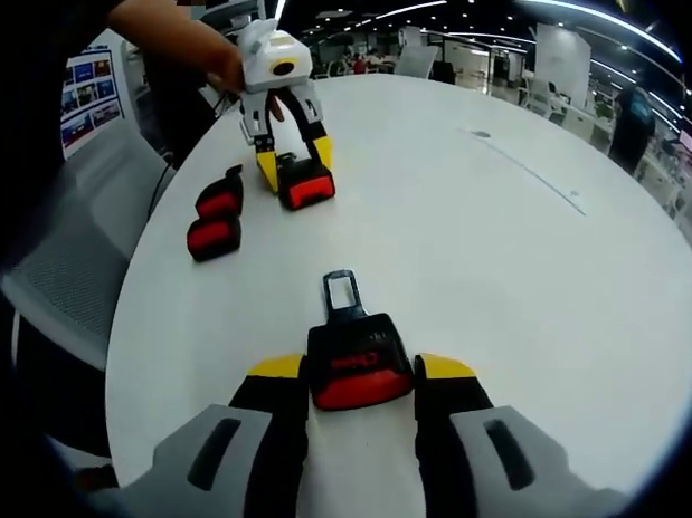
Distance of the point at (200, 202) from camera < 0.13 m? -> No.
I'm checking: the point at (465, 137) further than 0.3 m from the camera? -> Yes.
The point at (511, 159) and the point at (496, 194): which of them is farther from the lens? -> The point at (511, 159).
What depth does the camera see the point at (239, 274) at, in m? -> 0.195 m.
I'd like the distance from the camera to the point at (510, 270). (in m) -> 0.166 m.
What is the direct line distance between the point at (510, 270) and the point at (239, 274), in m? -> 0.235 m.
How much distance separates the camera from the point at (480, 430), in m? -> 0.048 m.
